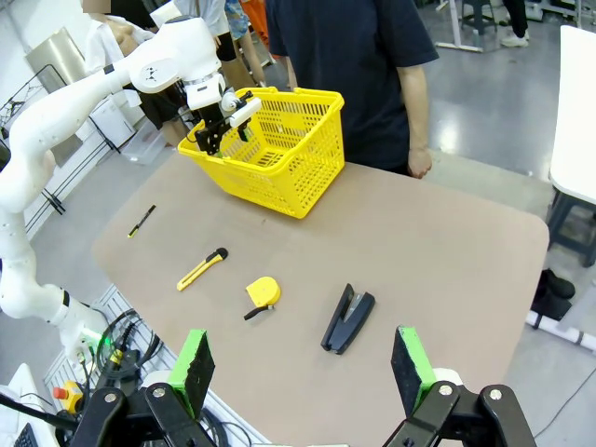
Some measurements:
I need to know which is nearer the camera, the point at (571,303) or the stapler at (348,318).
the stapler at (348,318)

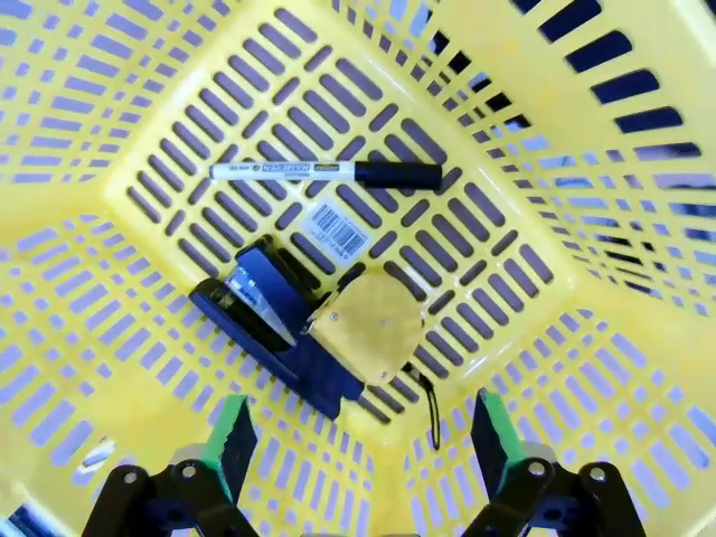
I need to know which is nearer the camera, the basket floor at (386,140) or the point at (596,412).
the point at (596,412)

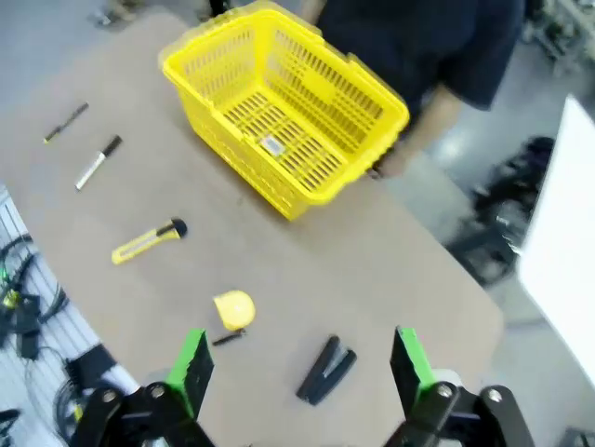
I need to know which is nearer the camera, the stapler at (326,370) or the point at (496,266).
the stapler at (326,370)

